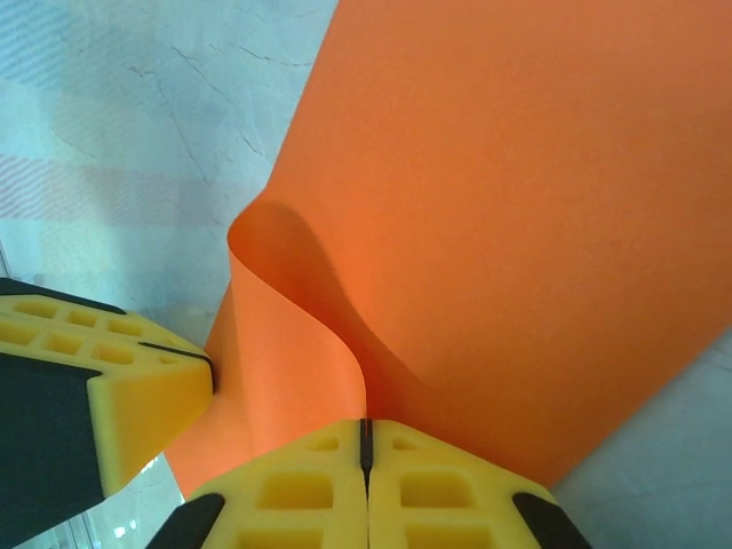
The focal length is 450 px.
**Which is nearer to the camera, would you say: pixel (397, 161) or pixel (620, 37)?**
Pixel (620, 37)

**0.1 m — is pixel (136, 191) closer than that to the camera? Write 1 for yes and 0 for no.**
0

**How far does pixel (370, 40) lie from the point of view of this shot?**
About 0.096 m

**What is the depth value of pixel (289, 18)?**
About 0.114 m

